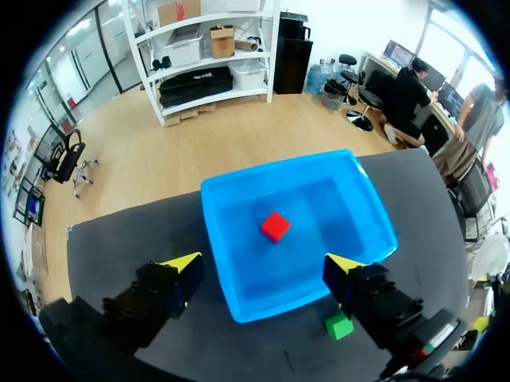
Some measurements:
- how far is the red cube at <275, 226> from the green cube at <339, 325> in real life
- approx. 171 mm
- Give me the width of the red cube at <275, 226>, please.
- approx. 29 mm
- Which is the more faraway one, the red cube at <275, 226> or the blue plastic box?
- the blue plastic box
